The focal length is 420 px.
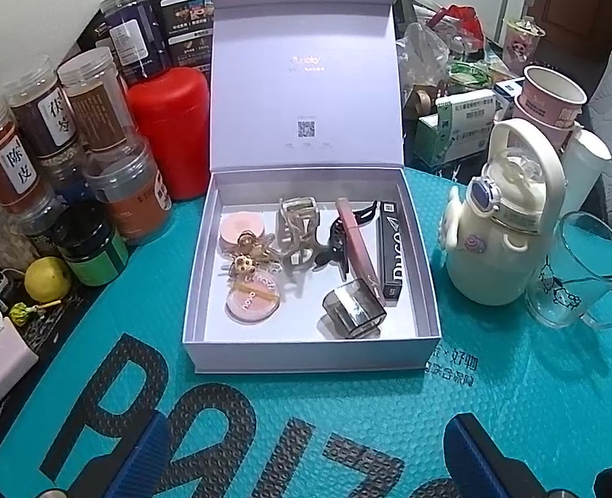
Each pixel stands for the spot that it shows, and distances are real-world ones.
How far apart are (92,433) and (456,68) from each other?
0.79 m

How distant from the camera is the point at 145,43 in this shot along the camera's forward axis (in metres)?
0.42

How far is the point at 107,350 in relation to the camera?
391 millimetres

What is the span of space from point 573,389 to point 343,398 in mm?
249

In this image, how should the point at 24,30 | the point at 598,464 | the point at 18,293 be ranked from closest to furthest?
1. the point at 598,464
2. the point at 24,30
3. the point at 18,293

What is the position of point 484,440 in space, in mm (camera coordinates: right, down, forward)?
(47, 49, 93)

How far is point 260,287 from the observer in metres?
0.42

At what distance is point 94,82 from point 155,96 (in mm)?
83

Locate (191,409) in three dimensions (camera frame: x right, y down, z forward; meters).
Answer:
(-0.107, 0.146, 0.351)

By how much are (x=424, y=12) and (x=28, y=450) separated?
1.03 m

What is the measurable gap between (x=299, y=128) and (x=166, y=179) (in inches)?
6.98

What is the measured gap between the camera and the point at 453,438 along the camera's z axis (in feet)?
0.34

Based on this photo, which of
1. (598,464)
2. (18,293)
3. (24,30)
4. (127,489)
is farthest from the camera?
(18,293)

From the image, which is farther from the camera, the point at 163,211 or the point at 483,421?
the point at 163,211

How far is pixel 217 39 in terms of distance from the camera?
0.47m

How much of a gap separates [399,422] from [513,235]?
0.639ft

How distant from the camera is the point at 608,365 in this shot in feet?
1.20

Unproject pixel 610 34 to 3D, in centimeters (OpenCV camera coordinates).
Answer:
(276.9, -210.7, 268.5)

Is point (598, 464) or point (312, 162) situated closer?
point (598, 464)

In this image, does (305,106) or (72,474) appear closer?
(72,474)

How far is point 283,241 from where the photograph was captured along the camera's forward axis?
0.47 m

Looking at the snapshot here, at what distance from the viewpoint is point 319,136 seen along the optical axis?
0.47 metres

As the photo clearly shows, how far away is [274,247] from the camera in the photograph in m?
0.47
